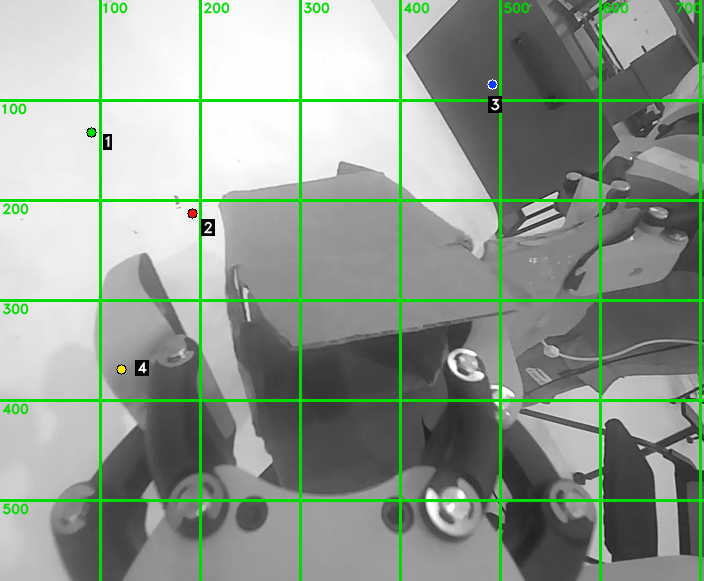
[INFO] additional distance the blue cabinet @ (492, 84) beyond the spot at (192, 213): 34.1 centimetres
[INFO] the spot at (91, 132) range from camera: 23.7 centimetres
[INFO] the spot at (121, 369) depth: 7.6 centimetres
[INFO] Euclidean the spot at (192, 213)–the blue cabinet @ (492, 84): 60.1 centimetres
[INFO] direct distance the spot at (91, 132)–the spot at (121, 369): 25.6 centimetres
